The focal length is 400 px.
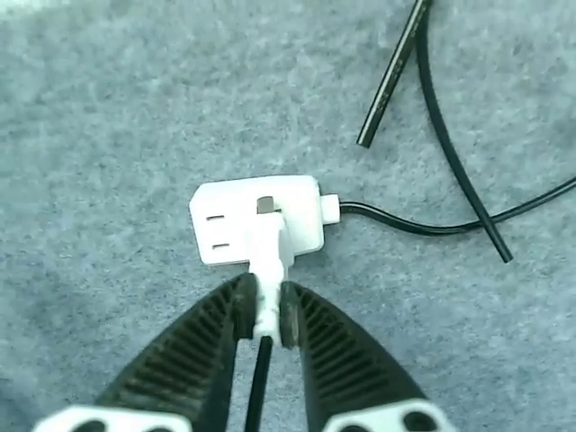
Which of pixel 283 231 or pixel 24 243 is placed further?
pixel 24 243

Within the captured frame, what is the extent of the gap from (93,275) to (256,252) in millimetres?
92

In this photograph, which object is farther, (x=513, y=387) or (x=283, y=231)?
(x=513, y=387)

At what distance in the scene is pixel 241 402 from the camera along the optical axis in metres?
0.21

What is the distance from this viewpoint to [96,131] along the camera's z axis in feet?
0.52

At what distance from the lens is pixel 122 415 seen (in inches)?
2.89

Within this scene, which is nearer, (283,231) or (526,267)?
(283,231)

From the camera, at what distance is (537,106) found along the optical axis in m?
0.15

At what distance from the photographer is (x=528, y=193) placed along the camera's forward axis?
0.539ft

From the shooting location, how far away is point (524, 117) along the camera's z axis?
0.15 meters

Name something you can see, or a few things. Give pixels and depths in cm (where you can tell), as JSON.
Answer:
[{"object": "white outlet", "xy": [234, 226], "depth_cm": 15.4}, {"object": "black cable", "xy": [423, 226]}, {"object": "grey carpeted worktop", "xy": [107, 108], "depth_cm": 15.4}, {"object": "white plug", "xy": [268, 262], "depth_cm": 13.6}]

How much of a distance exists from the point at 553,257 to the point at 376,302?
7.8 cm

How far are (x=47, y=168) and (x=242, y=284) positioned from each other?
10.2 cm

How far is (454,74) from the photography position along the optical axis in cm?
14.6

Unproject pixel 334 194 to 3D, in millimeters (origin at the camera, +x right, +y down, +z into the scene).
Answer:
(14, -9, 162)

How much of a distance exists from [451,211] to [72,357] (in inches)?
7.62

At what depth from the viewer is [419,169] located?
0.528 feet

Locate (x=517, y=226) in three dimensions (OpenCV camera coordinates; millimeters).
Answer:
(91, 4, 171)
